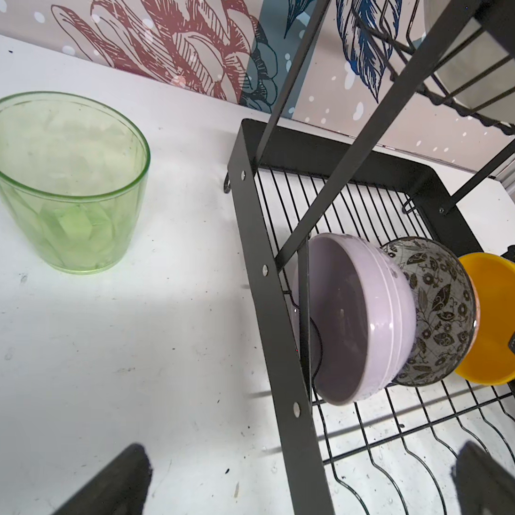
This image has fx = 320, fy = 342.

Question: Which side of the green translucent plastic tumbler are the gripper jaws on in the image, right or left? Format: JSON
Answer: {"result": "right"}

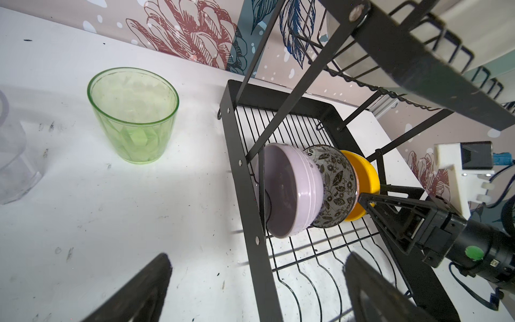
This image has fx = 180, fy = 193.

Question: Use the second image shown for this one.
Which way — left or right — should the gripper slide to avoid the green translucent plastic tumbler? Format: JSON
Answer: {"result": "right"}

